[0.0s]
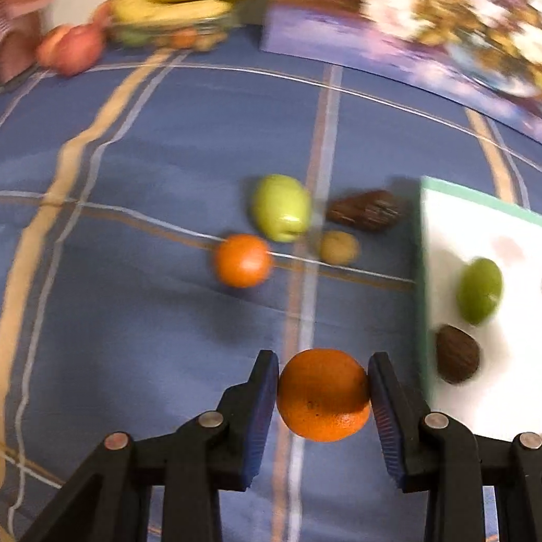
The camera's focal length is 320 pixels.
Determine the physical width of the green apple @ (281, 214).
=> 4.3 cm
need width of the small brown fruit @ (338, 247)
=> 2.8 cm
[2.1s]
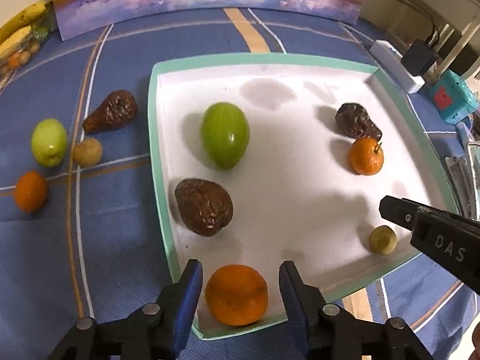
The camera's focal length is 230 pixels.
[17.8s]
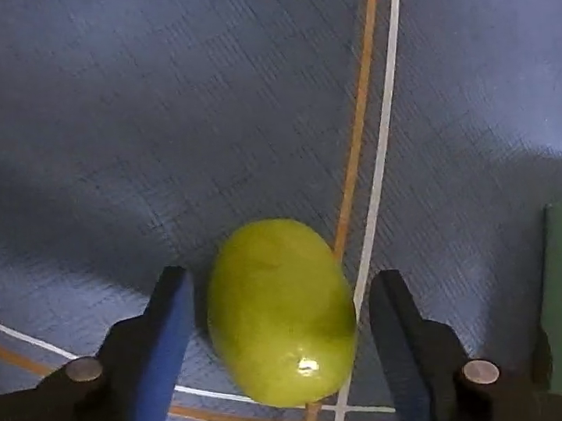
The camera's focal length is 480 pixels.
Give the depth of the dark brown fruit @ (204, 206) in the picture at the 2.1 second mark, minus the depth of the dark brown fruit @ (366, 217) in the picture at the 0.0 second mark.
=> -9.4 cm
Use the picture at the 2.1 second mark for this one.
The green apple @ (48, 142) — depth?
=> 13.9 cm
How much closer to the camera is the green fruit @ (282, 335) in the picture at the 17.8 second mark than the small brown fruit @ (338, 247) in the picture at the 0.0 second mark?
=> 11.1 cm
